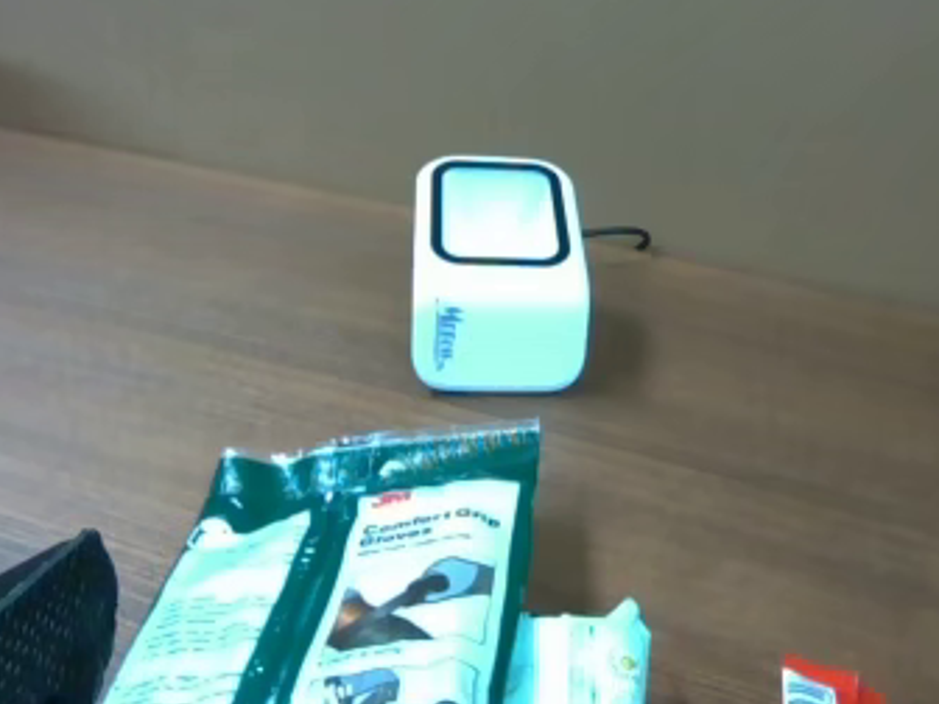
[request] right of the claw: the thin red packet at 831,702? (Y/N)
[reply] Y
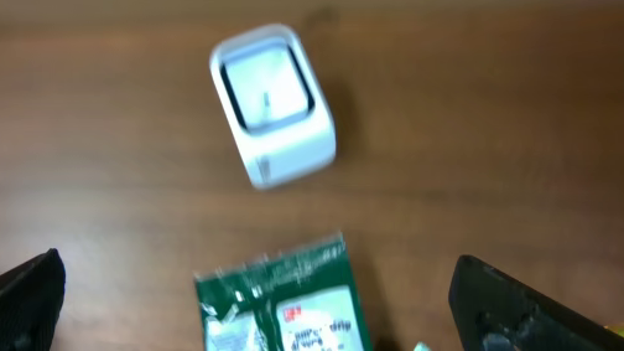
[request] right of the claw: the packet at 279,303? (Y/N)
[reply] Y
